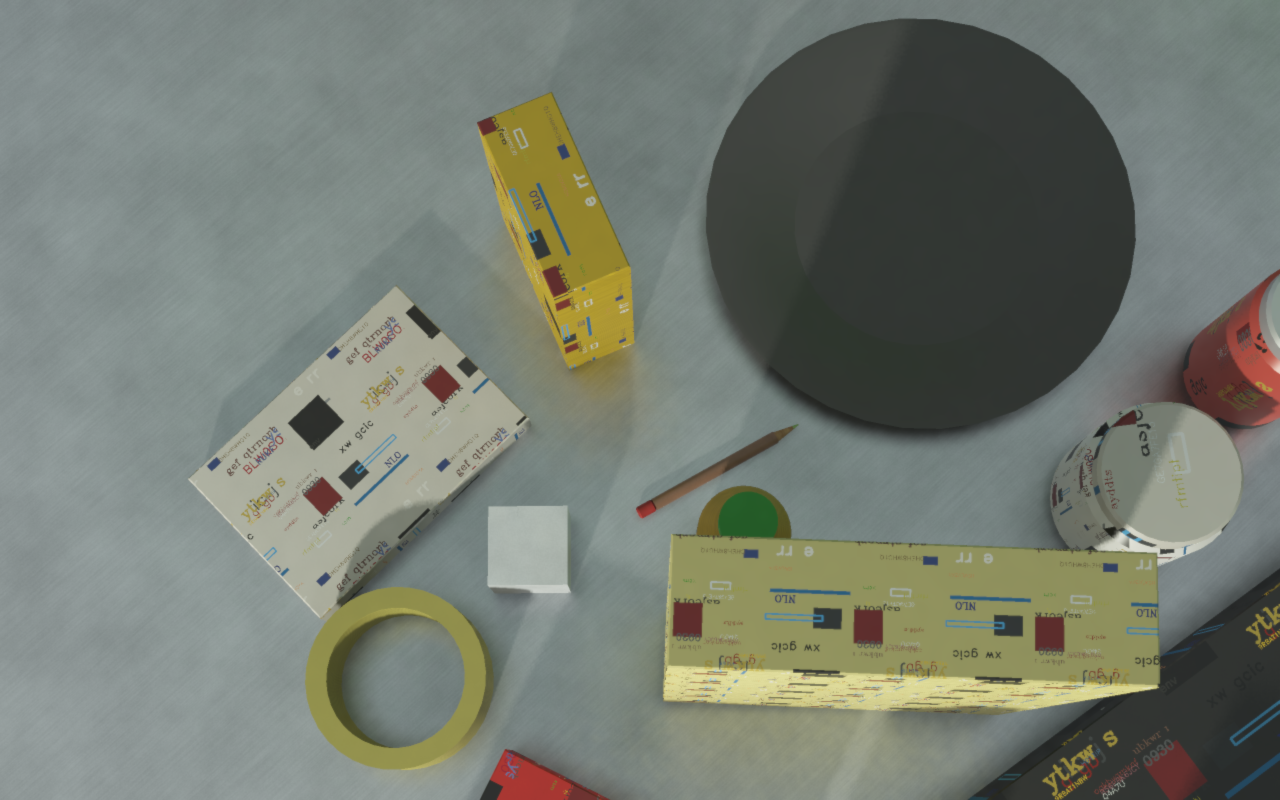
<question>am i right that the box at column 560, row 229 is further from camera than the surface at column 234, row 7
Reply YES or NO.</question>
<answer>NO.</answer>
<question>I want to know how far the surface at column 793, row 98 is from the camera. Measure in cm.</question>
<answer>The surface at column 793, row 98 sits about 106.2 centimetres away.</answer>
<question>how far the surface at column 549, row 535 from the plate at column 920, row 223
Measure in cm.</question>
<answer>~29.6 centimetres</answer>
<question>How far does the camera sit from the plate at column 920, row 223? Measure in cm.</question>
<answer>105.6 centimetres from the camera.</answer>
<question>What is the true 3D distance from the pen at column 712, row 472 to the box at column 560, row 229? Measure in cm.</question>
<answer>Estimated: 20.1 centimetres.</answer>
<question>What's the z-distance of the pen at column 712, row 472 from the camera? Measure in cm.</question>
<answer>The camera is 102.2 centimetres from the pen at column 712, row 472.</answer>
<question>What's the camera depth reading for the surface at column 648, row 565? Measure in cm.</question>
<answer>The camera is 101.9 centimetres from the surface at column 648, row 565.</answer>
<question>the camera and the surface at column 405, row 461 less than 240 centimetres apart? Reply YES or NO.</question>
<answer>YES.</answer>
